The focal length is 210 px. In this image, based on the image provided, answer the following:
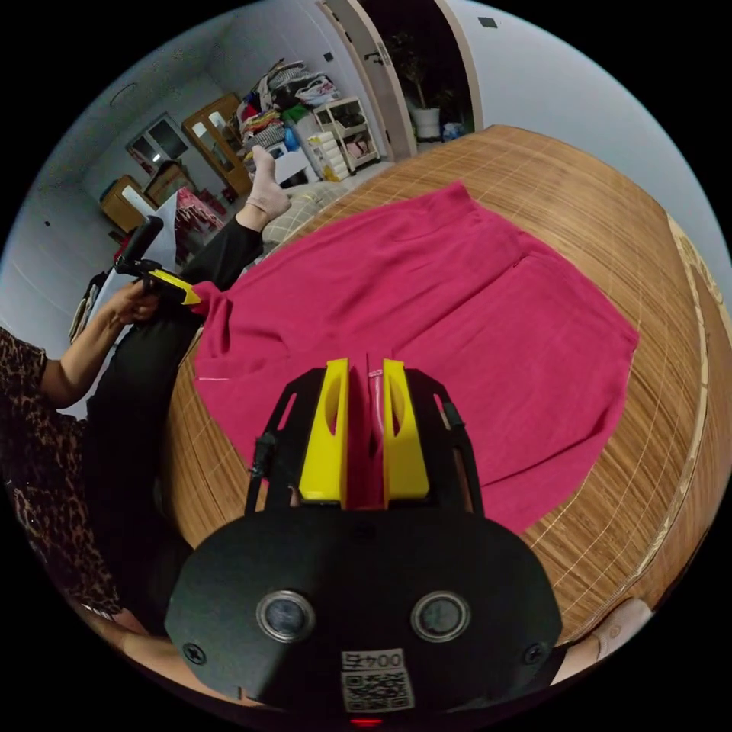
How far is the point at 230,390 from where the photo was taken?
289 mm

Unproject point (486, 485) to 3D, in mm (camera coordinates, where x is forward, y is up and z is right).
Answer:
(163, -105, 111)

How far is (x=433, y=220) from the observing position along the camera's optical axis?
0.963ft

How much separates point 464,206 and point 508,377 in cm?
29.3

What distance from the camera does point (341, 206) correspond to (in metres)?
0.403

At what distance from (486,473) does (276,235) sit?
75.3 cm

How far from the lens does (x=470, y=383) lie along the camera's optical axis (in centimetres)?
19.9

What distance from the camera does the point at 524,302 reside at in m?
0.205

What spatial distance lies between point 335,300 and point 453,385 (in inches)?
7.68

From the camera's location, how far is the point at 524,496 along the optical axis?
0.470 ft

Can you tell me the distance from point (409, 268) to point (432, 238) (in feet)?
0.239

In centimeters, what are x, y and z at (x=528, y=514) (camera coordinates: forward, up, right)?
(13.5, -13.1, 14.9)

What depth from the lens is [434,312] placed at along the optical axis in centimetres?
23.3

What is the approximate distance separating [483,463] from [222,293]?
536 mm

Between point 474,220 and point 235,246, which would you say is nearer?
point 474,220

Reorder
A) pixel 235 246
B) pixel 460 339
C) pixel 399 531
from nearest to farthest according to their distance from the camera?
1. pixel 399 531
2. pixel 460 339
3. pixel 235 246

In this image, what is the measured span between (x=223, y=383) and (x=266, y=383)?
105 mm

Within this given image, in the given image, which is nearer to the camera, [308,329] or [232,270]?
[308,329]

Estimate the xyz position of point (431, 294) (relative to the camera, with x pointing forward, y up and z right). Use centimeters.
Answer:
(24.3, 9.3, 7.9)

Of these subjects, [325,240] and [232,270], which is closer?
[325,240]

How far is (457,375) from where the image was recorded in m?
0.205

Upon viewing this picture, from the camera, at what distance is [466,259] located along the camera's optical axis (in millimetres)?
243

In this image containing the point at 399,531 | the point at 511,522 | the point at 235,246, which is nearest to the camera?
the point at 399,531
